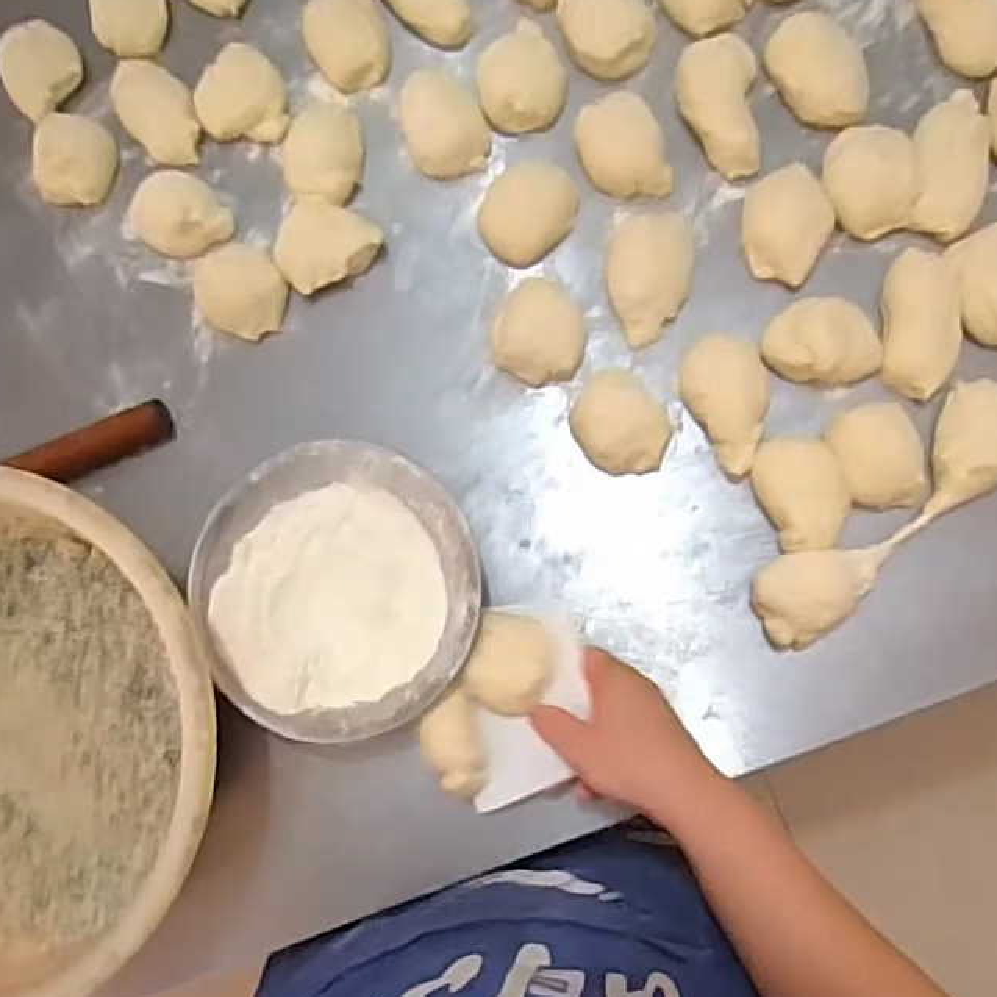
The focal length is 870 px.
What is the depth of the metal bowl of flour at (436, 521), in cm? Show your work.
Opposite edges: (334, 440), (334, 745)
Real size ≈ 20.7 cm
Size in pixels = 745 - 440 = 305 px
Distance = focal length × real size / size in pixels = 870 × 20.7 / 305 = 59.0 cm
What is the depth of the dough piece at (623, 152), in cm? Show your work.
Opposite edges: (623, 91), (623, 200)
Real size ≈ 7.4 cm
Size in pixels = 200 - 91 = 109 px
Distance = focal length × real size / size in pixels = 870 × 7.4 / 109 = 59.1 cm
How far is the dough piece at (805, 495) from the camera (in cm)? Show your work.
Opposite edges: (794, 437), (794, 552)
Real size ≈ 7.6 cm
Size in pixels = 552 - 437 = 115 px
Distance = focal length × real size / size in pixels = 870 × 7.6 / 115 = 57.5 cm
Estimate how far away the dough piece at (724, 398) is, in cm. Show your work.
Opposite edges: (687, 353), (752, 464)
Real size ≈ 8.6 cm
Size in pixels = √((752 - 687)² + (464 - 353)²) = 129 px
Distance = focal length × real size / size in pixels = 870 × 8.6 / 129 = 58.0 cm
